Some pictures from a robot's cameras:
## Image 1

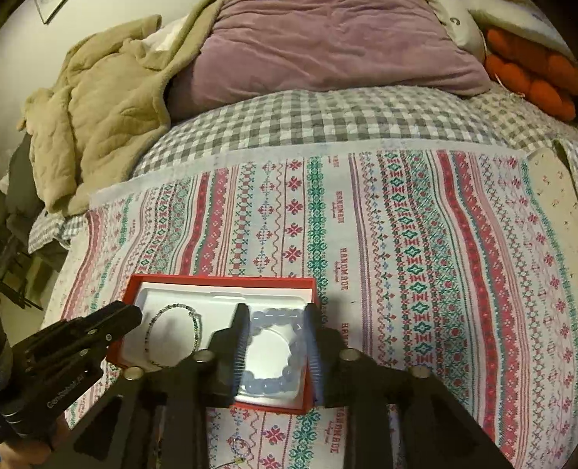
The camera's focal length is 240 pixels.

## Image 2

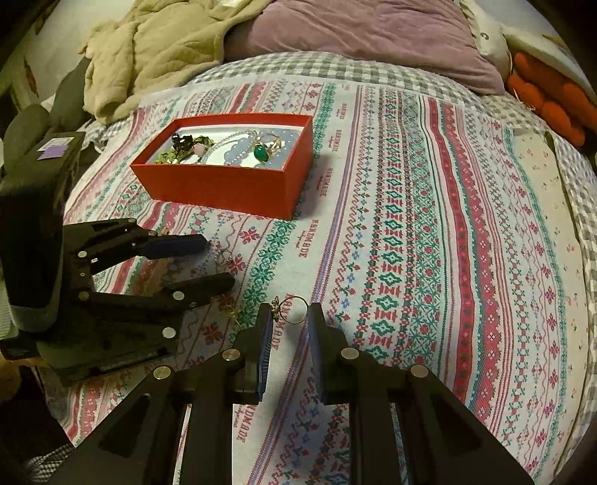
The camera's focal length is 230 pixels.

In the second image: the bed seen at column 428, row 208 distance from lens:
7.9 in
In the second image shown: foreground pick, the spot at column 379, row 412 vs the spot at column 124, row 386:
The spot at column 379, row 412
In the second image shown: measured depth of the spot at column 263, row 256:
7.7 in
